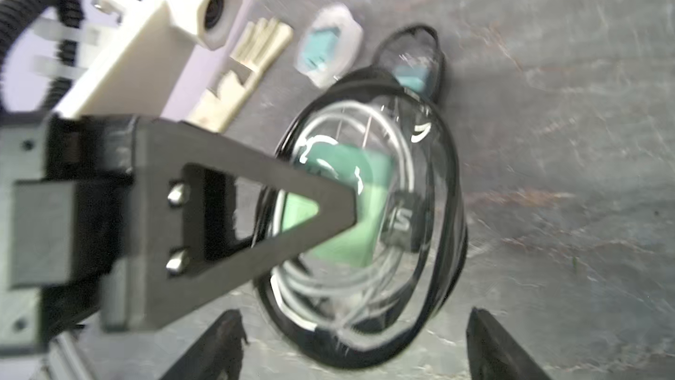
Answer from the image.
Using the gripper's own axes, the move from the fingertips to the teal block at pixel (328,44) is 3 cm left, 2 cm up and 34 cm forward.
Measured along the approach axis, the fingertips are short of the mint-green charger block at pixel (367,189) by 4 cm.
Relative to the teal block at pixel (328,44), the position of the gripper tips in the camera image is lower.
